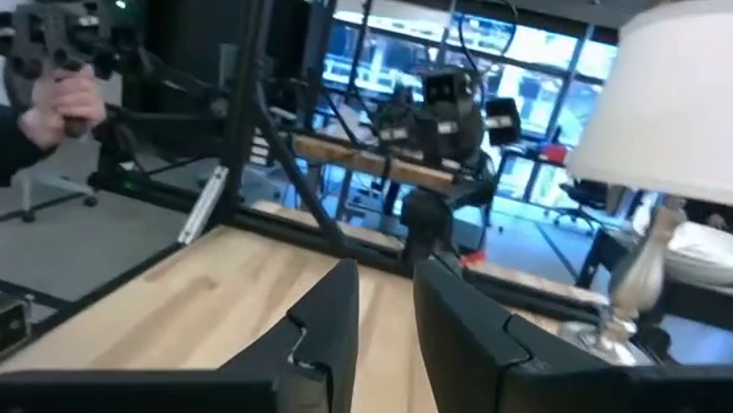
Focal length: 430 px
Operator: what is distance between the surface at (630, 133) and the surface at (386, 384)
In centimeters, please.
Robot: Approximately 38.9 centimeters.
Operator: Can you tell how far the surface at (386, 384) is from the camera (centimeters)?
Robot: Approximately 47.5 centimeters.
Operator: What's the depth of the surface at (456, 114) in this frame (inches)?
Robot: Approximately 21.8 inches.
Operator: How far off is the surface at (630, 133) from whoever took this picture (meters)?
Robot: Approximately 0.482 meters.
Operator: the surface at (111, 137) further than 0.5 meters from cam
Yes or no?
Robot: Yes.
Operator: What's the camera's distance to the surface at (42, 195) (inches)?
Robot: Approximately 98.4 inches.
